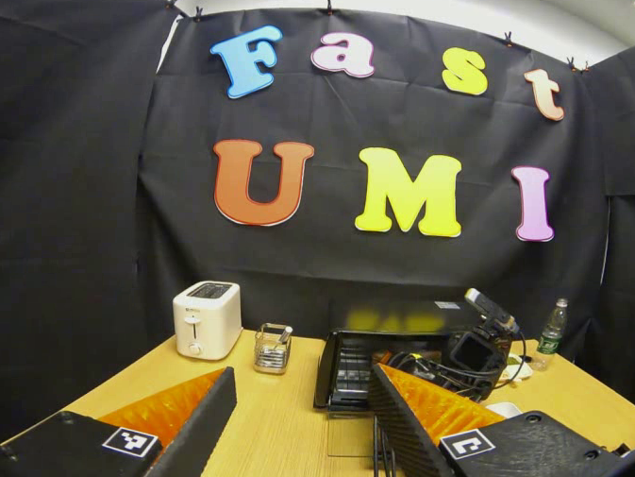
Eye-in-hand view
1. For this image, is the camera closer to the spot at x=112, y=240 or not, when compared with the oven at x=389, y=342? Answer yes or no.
No.
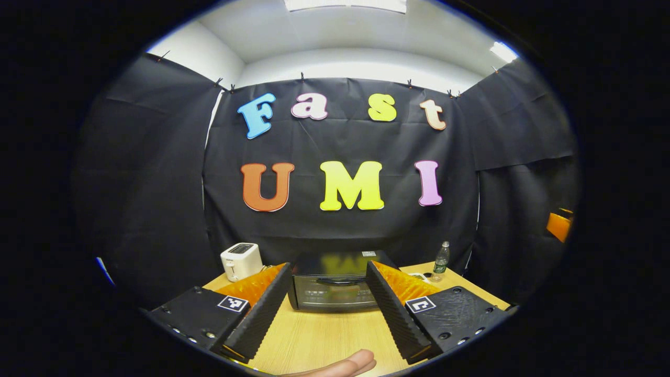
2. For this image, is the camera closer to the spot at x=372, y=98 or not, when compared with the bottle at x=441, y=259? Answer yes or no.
No.
